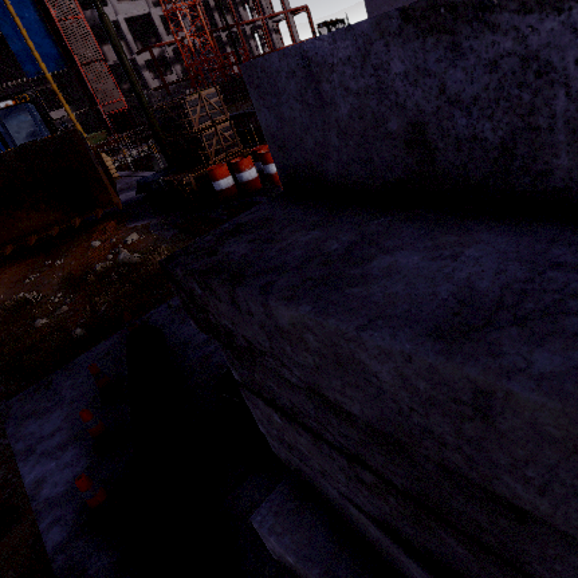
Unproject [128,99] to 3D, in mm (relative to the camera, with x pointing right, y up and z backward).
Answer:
(-18275, 21872, -50505)

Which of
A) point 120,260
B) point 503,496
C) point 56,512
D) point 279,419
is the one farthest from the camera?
point 120,260

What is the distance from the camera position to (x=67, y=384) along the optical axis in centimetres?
609

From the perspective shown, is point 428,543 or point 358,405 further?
point 428,543

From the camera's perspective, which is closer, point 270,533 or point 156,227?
point 270,533

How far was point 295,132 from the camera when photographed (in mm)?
1532

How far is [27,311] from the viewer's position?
9.06m

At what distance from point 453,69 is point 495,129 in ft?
0.56

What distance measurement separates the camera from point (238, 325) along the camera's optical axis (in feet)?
4.29

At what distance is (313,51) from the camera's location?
126 cm

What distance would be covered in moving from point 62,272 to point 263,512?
10.3 m

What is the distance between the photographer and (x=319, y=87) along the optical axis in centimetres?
132

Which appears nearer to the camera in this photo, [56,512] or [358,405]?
[358,405]

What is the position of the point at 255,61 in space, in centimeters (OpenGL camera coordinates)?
(-11, 80, -149)

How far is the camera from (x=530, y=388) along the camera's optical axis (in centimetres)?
57

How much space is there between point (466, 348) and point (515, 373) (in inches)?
3.6

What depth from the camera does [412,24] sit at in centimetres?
96

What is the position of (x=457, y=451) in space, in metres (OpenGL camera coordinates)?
(0.32, -0.30, -0.79)

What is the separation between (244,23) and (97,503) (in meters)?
60.1

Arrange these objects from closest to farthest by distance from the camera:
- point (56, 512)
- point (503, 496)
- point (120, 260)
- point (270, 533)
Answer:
point (503, 496) < point (270, 533) < point (56, 512) < point (120, 260)

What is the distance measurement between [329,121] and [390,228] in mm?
454

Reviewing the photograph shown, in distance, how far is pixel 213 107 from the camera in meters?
12.0

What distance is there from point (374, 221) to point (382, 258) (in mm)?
238
